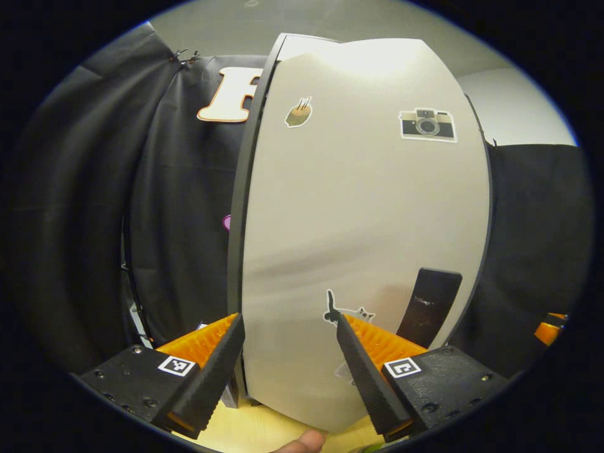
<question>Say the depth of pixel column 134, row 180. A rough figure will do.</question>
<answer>45 centimeters</answer>
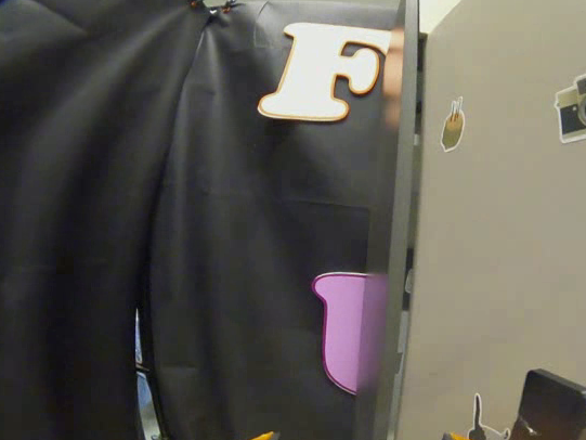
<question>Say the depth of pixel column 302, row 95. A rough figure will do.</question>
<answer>68 centimeters</answer>
